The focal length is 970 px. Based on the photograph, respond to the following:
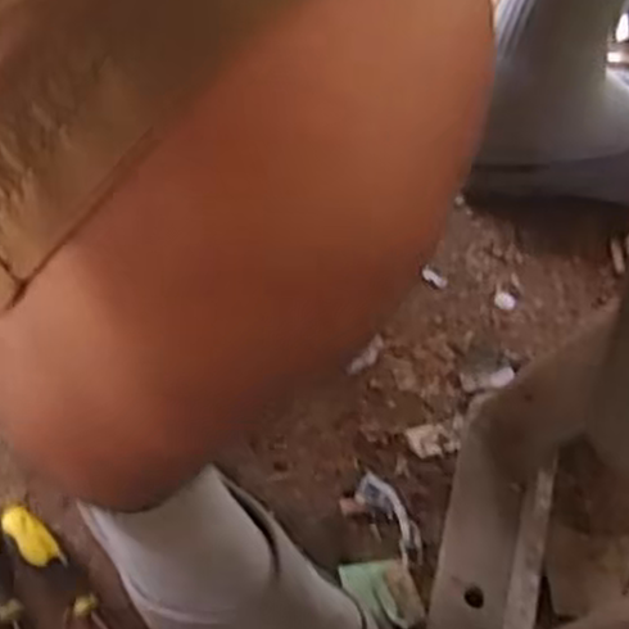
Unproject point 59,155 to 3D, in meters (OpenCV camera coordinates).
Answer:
(-0.046, -0.028, 0.172)

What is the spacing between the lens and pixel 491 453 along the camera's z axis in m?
0.676

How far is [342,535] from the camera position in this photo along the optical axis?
2.125ft

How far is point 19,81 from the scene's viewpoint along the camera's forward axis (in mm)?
170

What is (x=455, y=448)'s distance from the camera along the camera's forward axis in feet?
2.263

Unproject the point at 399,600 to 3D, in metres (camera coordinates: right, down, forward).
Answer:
(0.054, 0.186, 0.627)

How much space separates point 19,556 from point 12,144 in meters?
0.471

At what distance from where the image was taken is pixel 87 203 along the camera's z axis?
17.4 cm

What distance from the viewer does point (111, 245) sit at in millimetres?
177

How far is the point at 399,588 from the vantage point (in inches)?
24.81

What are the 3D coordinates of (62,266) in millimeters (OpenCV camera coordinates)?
(-49, -9, 185)

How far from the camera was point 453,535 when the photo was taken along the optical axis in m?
0.648

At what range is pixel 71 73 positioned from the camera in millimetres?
167
